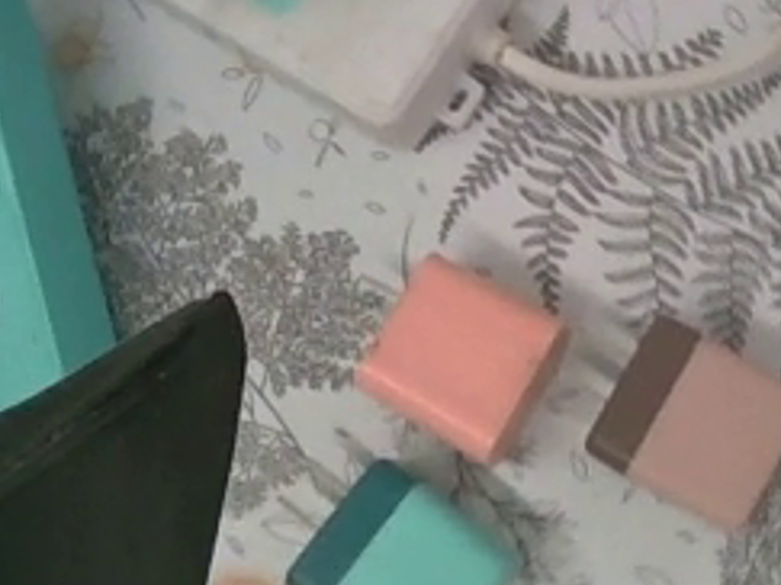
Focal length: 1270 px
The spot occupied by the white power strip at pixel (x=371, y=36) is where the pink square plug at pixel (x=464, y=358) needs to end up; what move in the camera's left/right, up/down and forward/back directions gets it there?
0.027 m left; 0.085 m up; 0.022 m forward
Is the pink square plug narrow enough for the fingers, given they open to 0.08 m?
yes
